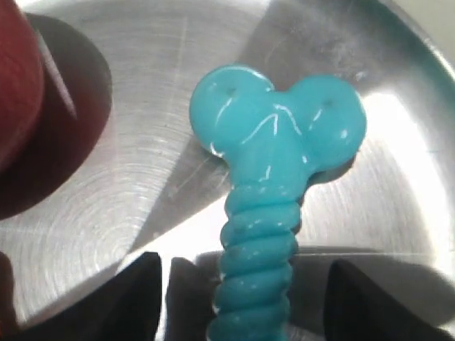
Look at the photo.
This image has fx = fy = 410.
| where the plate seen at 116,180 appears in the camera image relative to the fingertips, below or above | above |
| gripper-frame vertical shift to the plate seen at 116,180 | up by 2.1 centimeters |
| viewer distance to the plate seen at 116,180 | 15.2 centimeters |
